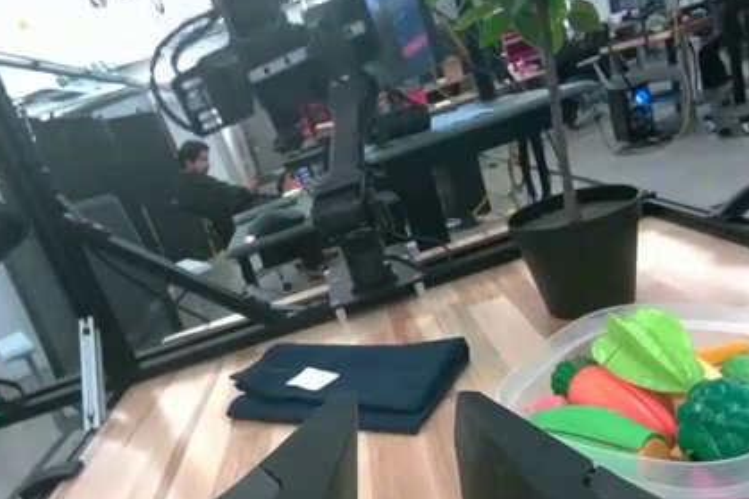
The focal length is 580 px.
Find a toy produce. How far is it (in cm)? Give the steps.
Pixel: (594, 426)
Endpoints: (536, 413), (665, 441)
Apparent size = √((665 - 536)² + (441 - 413)²) = 132 px
Physical size ≈ 7.0 cm
Distance from the camera = focal length × physical size / apparent size = 580 × 7.0 / 132 = 30.8 cm
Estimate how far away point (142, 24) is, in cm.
431.0
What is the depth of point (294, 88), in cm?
52.8
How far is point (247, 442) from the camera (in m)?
0.533
